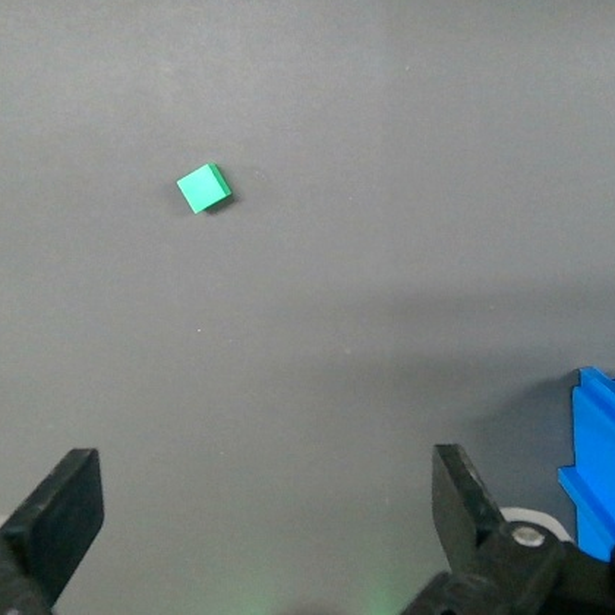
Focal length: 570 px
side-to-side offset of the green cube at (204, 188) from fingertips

Left by 88 mm.

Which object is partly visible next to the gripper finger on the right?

A bright blue object with a ridged edge is next to the right gripper finger.

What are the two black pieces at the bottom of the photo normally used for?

They are gripper fingers, used for grasping and holding objects.

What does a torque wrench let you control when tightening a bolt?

How much torque is applied

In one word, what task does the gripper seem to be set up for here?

Picking

